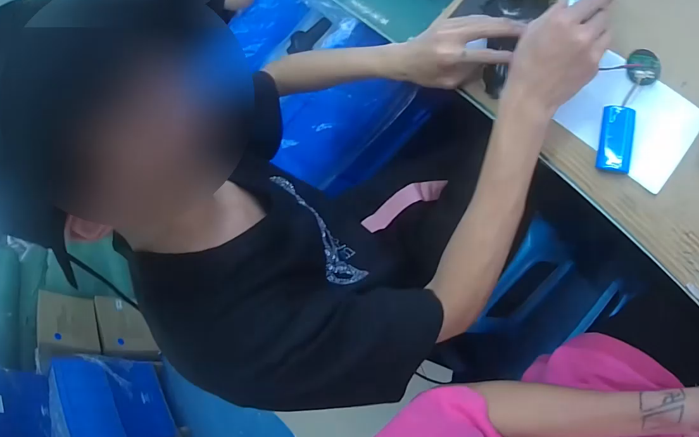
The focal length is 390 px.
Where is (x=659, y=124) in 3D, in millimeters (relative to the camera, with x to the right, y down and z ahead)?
(304, -88, 286)

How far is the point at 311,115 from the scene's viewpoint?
2.372 feet

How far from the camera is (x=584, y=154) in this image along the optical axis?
335mm

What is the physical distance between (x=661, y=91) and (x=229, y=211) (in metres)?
0.461

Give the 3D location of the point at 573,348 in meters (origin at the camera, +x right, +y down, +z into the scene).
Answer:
(0.269, 0.173, 0.410)

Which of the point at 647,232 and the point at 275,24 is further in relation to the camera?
the point at 275,24

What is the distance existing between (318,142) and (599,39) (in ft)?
1.923

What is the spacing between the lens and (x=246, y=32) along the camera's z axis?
889mm

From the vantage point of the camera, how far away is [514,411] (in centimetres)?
28.7

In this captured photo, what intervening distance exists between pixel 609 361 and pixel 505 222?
0.759 ft

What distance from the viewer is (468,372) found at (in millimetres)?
921

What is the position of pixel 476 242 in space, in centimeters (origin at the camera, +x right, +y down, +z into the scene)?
(11.9, 2.4, 35.3)

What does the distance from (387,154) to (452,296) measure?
0.595m

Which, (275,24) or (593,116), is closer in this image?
(593,116)

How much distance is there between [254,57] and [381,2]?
1.698ft

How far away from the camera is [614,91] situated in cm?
31.4

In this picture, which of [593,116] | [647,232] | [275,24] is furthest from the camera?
[275,24]

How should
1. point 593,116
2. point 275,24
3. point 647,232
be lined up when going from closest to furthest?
point 647,232, point 593,116, point 275,24

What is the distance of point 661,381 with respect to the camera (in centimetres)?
31.6

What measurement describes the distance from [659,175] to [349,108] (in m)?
0.554

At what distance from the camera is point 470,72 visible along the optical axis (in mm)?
423

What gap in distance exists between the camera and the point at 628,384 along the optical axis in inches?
13.44
